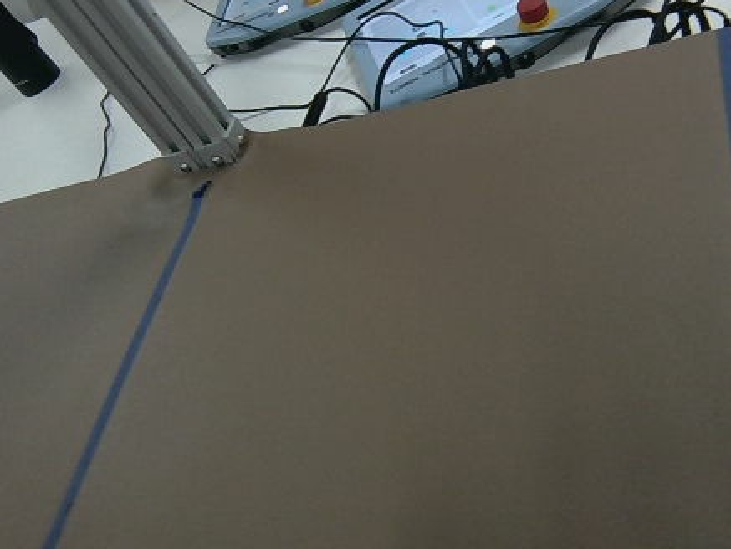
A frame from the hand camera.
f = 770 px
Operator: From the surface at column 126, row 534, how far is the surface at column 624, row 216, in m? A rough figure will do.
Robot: 0.33 metres.
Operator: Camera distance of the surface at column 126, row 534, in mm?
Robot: 443 millimetres.
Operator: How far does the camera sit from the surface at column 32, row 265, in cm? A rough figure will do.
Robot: 68 centimetres.
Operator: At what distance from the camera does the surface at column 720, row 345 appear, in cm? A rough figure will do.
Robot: 35 centimetres.
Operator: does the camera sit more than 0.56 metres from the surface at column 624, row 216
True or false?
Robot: False.
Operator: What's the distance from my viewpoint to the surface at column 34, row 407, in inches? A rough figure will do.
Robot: 22 inches.
